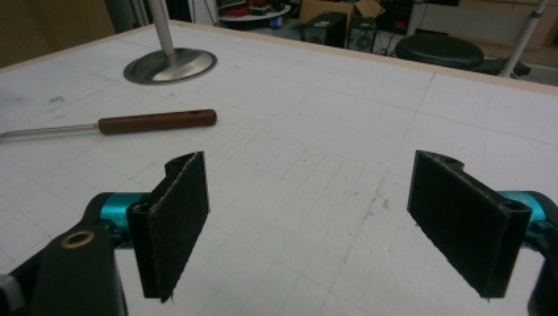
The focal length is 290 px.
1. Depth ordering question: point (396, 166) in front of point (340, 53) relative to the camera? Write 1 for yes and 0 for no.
1
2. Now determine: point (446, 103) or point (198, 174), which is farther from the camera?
point (446, 103)
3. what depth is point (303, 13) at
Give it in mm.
2638
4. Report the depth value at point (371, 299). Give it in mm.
172
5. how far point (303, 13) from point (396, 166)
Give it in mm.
2728
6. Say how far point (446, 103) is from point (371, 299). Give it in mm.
281
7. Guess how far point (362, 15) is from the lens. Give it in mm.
2357
